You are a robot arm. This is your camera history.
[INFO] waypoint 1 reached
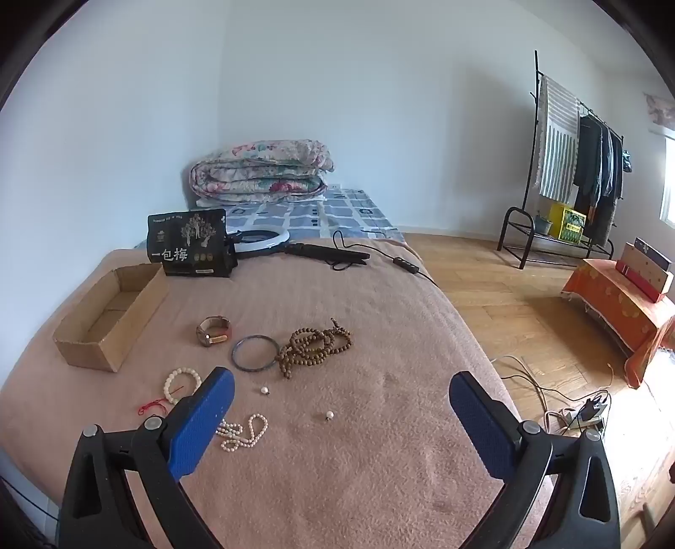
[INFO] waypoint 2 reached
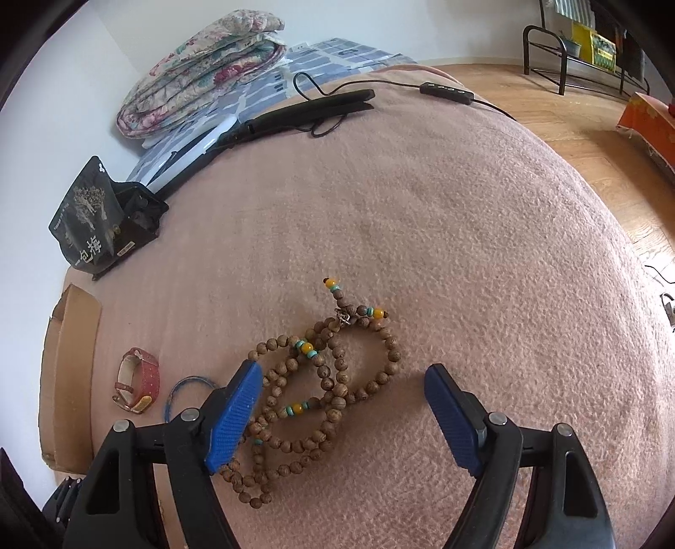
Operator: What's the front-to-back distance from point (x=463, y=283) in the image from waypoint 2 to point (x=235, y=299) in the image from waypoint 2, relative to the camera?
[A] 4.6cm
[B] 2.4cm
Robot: A
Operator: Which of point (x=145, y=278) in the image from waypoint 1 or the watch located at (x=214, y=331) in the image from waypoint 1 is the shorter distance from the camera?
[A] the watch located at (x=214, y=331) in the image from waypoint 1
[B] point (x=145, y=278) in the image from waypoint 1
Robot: A
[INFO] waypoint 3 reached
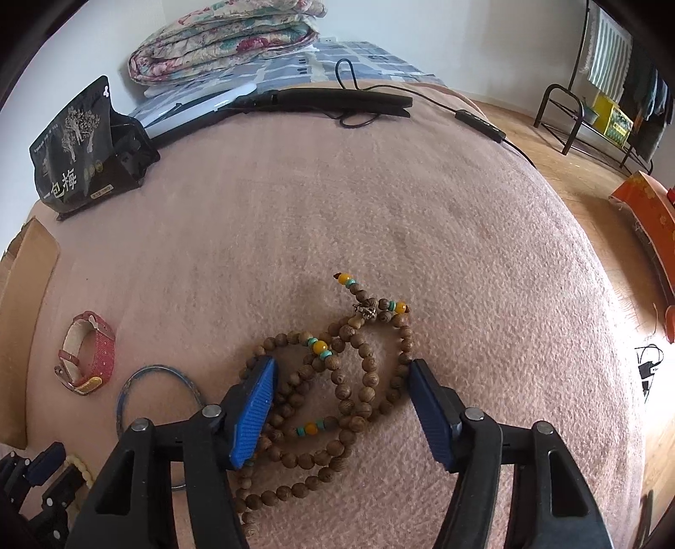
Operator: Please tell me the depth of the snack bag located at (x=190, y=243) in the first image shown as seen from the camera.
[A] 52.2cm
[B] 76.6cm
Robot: A
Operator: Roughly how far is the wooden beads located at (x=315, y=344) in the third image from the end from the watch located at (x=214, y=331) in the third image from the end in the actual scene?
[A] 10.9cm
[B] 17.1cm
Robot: B
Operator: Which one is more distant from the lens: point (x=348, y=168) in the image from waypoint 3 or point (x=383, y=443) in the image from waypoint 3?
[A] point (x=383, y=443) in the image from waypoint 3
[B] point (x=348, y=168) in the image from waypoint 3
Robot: B
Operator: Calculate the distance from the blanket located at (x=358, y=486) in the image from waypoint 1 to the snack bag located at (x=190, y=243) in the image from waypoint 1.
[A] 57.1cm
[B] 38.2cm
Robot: A
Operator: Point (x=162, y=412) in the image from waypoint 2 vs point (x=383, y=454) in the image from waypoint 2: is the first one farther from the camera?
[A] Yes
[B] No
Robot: A
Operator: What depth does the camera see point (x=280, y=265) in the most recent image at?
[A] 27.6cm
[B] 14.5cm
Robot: B
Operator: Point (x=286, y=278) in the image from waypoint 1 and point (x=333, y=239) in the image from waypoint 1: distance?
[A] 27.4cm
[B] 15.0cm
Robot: A
